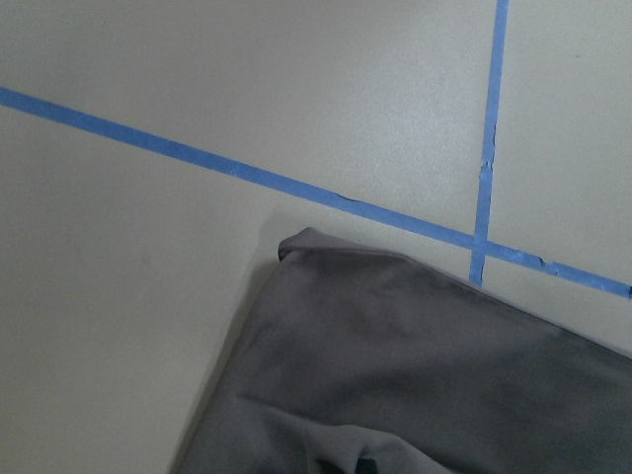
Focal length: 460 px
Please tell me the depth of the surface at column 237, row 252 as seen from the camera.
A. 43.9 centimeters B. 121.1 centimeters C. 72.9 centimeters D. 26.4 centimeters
D
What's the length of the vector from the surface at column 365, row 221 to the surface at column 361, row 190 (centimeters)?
2.1 centimeters
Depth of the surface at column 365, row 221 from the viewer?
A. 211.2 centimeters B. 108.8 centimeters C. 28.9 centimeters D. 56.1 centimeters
C
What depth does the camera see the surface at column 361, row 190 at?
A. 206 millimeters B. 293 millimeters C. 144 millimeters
B
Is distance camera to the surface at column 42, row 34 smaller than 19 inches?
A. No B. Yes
B
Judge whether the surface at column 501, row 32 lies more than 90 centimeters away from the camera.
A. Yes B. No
B
